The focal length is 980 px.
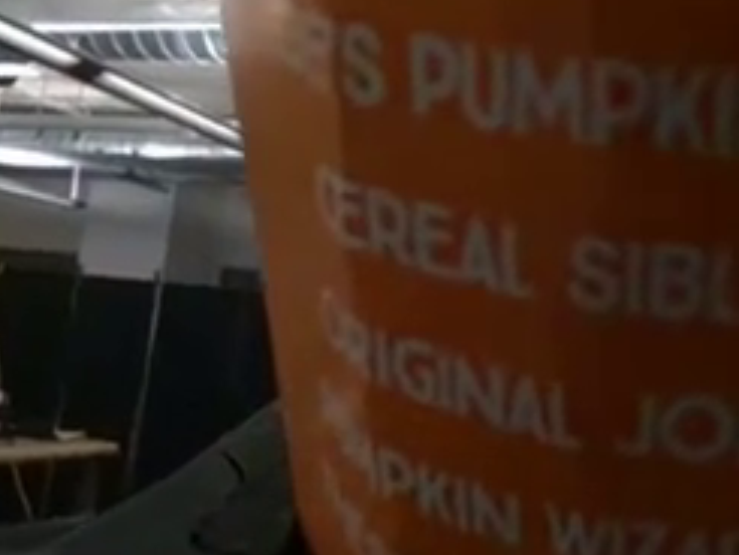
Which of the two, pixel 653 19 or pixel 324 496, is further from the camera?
pixel 324 496

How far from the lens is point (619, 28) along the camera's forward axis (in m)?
0.046

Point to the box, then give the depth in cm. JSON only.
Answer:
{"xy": [656, 420], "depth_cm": 5.2}

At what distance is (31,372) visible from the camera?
14.953 feet

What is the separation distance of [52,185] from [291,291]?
16.945 ft

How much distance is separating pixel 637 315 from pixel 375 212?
1.5cm

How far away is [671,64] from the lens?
1.80 inches

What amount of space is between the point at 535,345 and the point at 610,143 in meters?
0.012

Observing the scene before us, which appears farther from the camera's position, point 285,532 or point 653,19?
point 285,532

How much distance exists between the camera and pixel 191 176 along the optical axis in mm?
4998

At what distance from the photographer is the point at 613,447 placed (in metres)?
0.054

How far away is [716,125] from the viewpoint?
4.6cm

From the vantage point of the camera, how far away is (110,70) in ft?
15.280

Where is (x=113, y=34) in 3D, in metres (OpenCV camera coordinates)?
(-1.087, -1.058, 4.416)

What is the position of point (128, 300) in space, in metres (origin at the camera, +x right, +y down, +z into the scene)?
(-1.070, 0.095, 4.727)

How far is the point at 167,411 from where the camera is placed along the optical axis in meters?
4.565
